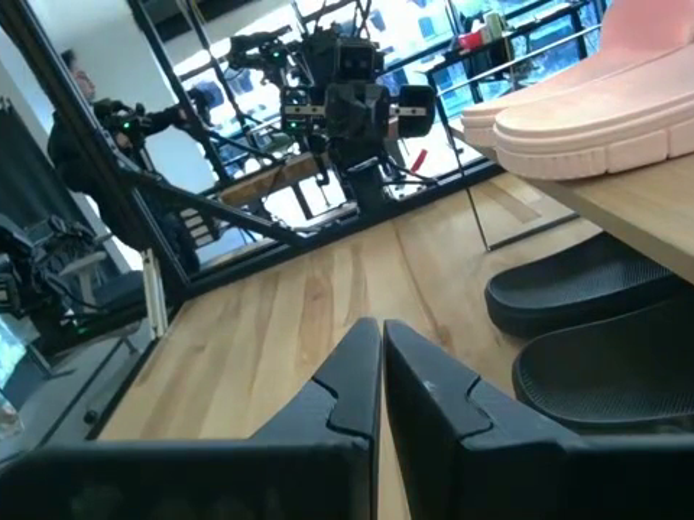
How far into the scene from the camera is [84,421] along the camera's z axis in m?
2.519

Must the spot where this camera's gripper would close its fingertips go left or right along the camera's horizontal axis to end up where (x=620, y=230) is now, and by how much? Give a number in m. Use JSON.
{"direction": "right", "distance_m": 0.100}

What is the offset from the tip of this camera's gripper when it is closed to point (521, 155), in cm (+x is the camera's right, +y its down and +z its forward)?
(7.6, -7.0, 12.5)

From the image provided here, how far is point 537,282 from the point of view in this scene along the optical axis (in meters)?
0.385

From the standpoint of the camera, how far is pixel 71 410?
2700 millimetres

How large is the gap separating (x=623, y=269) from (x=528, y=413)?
0.343m

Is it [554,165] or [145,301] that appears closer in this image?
[554,165]

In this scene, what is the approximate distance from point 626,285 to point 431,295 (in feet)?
0.637

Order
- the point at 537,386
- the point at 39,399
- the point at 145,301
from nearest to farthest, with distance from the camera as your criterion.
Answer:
the point at 537,386 → the point at 145,301 → the point at 39,399

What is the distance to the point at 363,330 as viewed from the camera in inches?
3.89

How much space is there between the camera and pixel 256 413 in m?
0.425

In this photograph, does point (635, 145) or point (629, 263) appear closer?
point (635, 145)

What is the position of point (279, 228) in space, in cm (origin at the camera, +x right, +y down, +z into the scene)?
(-11.0, -5.1, 77.4)

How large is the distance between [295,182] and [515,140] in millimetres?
1618

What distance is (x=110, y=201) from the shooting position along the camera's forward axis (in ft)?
2.445

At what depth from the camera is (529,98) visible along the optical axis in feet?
0.987

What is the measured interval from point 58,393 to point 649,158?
11.590 feet

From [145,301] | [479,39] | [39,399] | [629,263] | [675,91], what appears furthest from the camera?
[479,39]

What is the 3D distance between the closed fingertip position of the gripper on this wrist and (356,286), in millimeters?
472

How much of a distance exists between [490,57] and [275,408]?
3805 mm

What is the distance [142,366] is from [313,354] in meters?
0.282

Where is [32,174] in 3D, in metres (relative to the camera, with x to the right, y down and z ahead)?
(-2.097, -0.574, 3.130)

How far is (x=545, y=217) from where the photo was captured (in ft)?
1.790

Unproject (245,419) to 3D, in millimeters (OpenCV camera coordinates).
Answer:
(-91, 143, 423)

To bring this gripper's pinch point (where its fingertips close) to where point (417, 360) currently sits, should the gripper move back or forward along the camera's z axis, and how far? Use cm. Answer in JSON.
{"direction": "back", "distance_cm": 2.6}

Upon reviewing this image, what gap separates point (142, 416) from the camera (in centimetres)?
50.4

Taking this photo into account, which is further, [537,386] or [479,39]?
[479,39]
